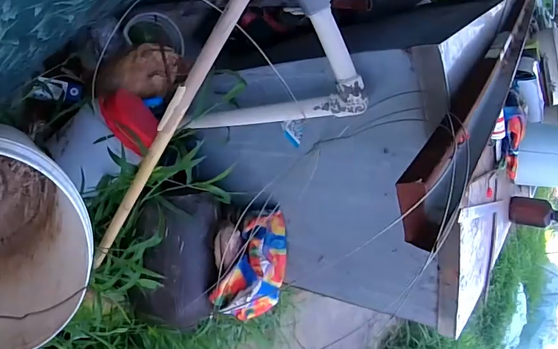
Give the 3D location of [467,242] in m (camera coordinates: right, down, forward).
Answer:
(0.339, 0.103, 0.689)

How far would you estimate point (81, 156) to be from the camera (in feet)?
2.35

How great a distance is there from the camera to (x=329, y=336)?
1.66m

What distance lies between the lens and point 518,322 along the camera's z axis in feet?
9.56

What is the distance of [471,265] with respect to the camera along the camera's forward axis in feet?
2.39

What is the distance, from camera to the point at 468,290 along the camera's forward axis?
73.2 centimetres

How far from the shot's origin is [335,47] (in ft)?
1.92

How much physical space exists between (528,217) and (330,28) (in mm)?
747

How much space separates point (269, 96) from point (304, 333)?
108.6 centimetres

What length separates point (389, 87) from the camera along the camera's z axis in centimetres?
61.4

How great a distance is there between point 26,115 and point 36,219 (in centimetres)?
24.0

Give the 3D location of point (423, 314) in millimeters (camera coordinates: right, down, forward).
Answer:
(298, 257, 772)

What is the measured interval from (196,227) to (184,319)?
227 mm

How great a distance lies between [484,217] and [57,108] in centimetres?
88.2

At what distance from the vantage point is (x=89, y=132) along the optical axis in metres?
0.73

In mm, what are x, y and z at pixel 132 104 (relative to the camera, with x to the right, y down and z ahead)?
(-271, -137, 765)

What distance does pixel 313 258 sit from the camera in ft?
2.98
